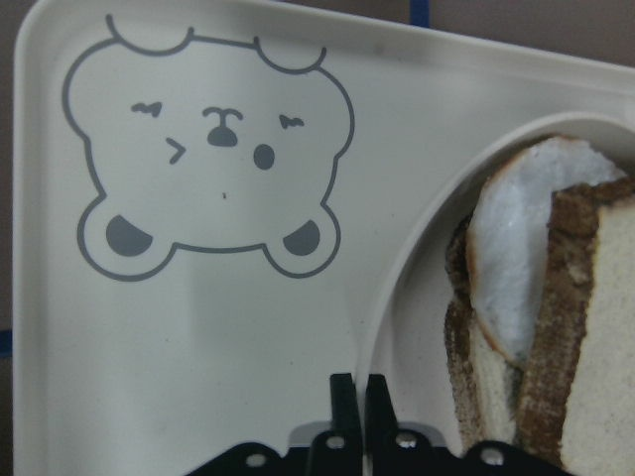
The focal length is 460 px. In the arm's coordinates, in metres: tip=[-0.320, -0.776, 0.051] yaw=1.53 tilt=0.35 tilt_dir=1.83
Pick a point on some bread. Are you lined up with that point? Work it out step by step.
Bread: at (576, 401)
Spot straight below the gripper: (314, 368)
Error right in the picture ≈ 0.072 m
Error up in the picture ≈ 0.001 m
Picture right, in the arm's axes = (cos(yaw), sin(yaw)) = (cos(1.53), sin(1.53)) = (0.041, 0.999)
Picture up, in the arm's axes = (-sin(yaw), cos(yaw)) = (-0.999, 0.041)
Move = error right × picture right + error up × picture up = 0.072 × (0.041, 0.999) + 0.001 × (-0.999, 0.041) = (0.002, 0.072) m
New position = tip + move = (-0.320, -0.776) + (0.002, 0.072) = (-0.318, -0.704) m
Distance to move = √(0.002² + 0.072²) = 0.072 m
Lined up (within 0.02 m)? 0.072 ≥ 0.02, so no
